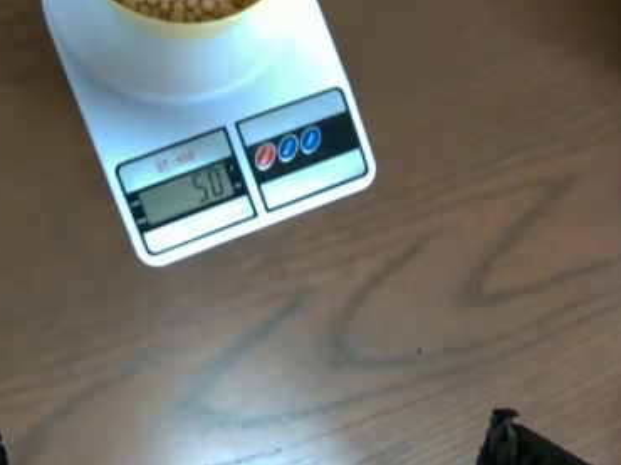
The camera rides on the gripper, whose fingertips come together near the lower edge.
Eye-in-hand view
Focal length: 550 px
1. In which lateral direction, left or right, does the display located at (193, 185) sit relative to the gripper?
Left, I think.
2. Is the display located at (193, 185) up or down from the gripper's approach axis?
You'd move down.
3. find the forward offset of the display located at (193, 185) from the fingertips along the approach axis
Approximately 23.0 cm.
